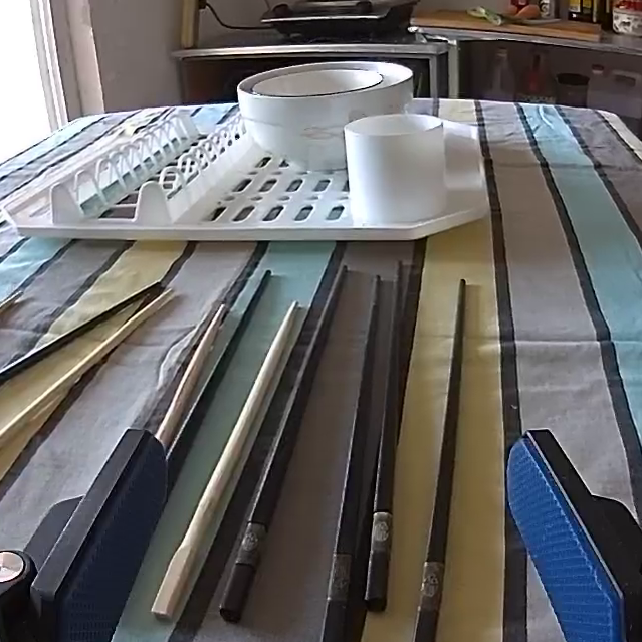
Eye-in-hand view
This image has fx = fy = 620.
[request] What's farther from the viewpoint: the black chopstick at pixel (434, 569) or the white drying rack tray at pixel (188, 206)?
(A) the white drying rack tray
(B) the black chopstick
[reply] (A)
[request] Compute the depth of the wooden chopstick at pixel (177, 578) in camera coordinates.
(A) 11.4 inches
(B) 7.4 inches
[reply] (B)
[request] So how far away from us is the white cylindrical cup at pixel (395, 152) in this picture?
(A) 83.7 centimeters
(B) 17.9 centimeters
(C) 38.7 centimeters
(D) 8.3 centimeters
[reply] (C)
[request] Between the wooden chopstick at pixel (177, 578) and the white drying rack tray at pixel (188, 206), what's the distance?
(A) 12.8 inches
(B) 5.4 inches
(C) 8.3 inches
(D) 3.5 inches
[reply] (A)
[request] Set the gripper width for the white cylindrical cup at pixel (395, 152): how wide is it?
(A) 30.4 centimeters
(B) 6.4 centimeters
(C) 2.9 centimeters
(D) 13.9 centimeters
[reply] (B)
